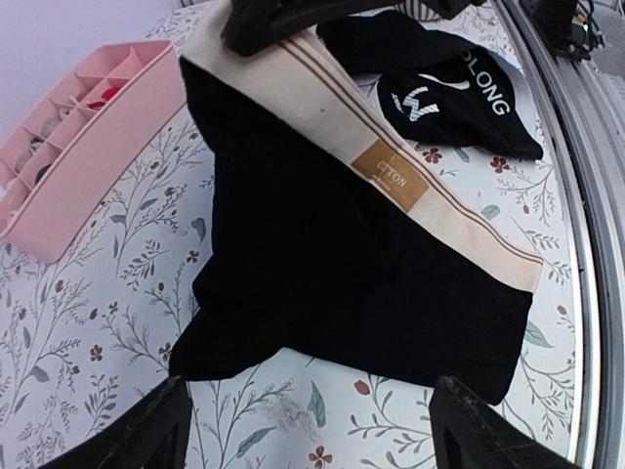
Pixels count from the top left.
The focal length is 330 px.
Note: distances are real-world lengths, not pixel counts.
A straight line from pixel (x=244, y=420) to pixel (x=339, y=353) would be 8.1 cm long.
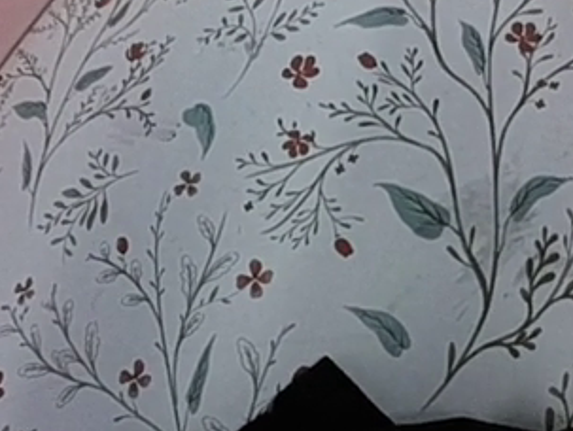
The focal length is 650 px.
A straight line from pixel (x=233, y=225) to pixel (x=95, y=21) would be 15.9 cm long.
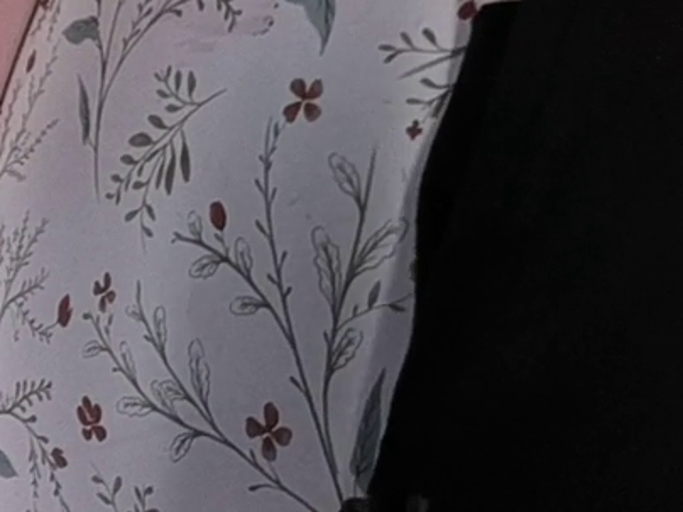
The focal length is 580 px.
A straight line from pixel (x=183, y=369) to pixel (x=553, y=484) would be 10.8 cm long.
